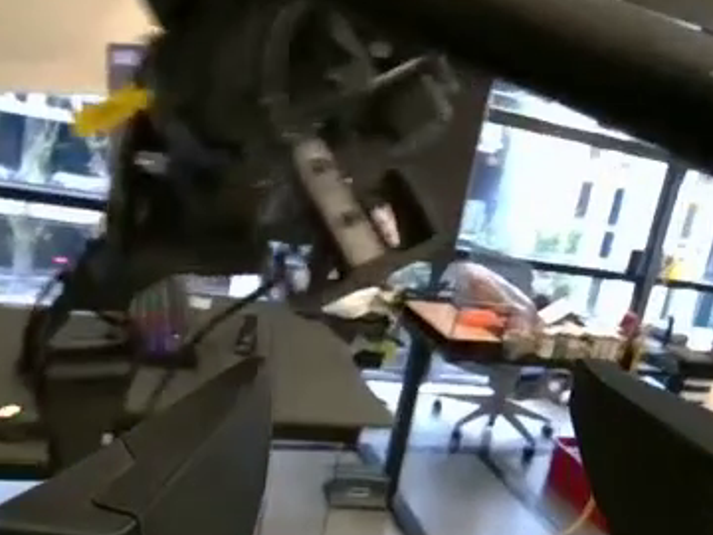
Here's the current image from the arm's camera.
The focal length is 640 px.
How much distance lies between the spot at pixel (593, 153) and the spot at pixel (593, 403), point to point in metres? Leave out the unit. -> 4.25
How much distance lies between the spot at pixel (92, 64) and the spot at pixel (22, 294), point to point in metres? Leave out the unit. -> 1.13
How much distance lies between the spot at pixel (496, 391) and the spot at pixel (482, 434), point to point in metres? Leave out the unit. -> 0.25
From the viewpoint of this shot, is the spot at pixel (92, 64) under 6 meters away? Answer yes or no. -> Yes
Taking 6 meters as the threshold, is the spot at pixel (482, 434) beyond it from the camera? Answer yes or no. -> No
For this image, determine the depth of the spot at pixel (593, 403). Give it in metres. Leave out the unit. -> 0.09
